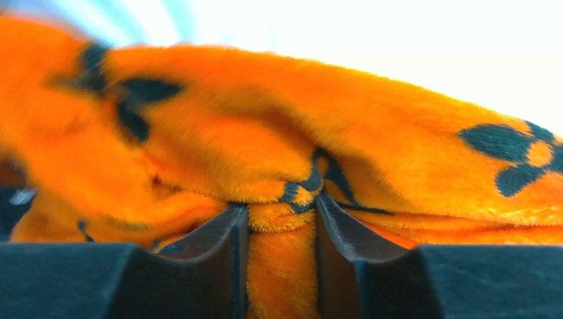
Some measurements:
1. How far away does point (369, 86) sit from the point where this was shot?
0.102 meters.
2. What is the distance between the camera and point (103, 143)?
0.114 meters.
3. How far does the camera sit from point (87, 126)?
0.116 meters.
